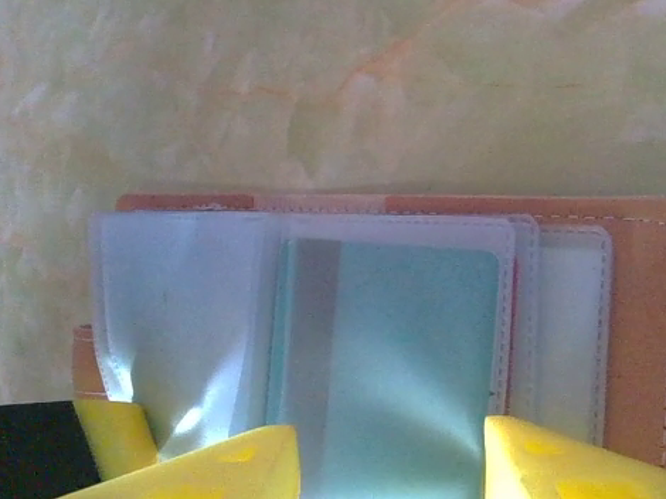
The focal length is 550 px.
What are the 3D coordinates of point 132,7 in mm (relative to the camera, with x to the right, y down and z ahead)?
(-68, -82, 190)

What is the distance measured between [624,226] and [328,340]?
0.207 ft

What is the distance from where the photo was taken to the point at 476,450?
100 mm

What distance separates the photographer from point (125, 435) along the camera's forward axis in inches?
5.47

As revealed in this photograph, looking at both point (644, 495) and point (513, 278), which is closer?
point (644, 495)

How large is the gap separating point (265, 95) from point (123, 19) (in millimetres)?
80

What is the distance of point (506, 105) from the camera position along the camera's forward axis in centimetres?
10.6

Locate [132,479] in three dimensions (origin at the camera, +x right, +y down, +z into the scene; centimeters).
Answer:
(-2.6, 3.0, 7.5)

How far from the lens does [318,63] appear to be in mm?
137

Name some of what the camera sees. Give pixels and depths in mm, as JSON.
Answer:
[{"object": "pale credit card", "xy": [388, 346], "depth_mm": 111}]

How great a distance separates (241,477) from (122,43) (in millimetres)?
166

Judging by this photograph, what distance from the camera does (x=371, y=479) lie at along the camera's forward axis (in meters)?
0.112

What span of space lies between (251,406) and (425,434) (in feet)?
0.147

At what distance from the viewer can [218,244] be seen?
13.9 centimetres

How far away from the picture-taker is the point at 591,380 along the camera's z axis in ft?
0.298

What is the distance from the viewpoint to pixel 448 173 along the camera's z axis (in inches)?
4.45

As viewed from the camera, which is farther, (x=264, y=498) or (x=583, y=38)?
(x=583, y=38)

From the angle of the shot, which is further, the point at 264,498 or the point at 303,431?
the point at 303,431
